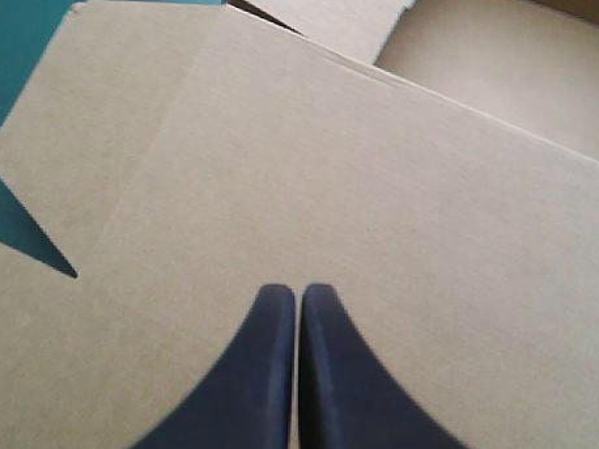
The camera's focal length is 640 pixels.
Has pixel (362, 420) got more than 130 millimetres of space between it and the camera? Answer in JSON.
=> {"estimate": false}
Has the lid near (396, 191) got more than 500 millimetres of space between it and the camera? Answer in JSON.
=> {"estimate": false}
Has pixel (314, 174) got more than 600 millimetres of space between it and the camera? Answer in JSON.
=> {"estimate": false}
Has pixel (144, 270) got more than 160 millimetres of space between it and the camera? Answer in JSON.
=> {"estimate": true}
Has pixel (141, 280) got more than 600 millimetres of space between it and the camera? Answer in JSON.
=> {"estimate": false}
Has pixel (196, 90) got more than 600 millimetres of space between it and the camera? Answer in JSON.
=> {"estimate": false}
